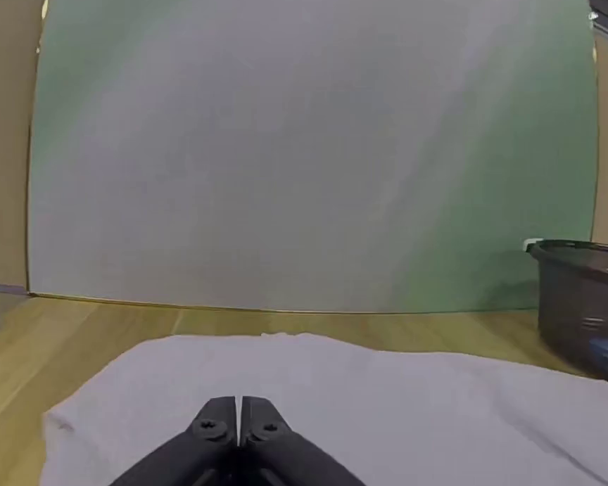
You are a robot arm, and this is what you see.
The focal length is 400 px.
<question>what is distance of pixel (575, 129) to the camera
Roughly is fine.</question>
<answer>727 millimeters</answer>
<question>Pixel (568, 42) is how far from the camera? Roughly is fine.</question>
<answer>697 millimeters</answer>
<question>Pixel (498, 285) nearer to the lens than pixel (195, 22)? Return a boolean.</question>
<answer>false</answer>
<question>How far do you reckon pixel (554, 256) is from pixel (568, 42)? Roughly is fine.</question>
<answer>527 millimeters</answer>
<question>How far is pixel (18, 292) from pixel (112, 282)? Roughly is fine.</question>
<answer>185 millimeters</answer>
<question>Could you estimate how far pixel (554, 256) is from the camera? Roughly is fine.</question>
<answer>528 millimeters</answer>
<question>Is it more than 300 millimeters from the camera to pixel (18, 292)? Return a boolean.</question>
<answer>true</answer>
<question>Estimate how far from the lens pixel (112, 282) is. Roughly is fine.</question>
<answer>607 millimeters</answer>
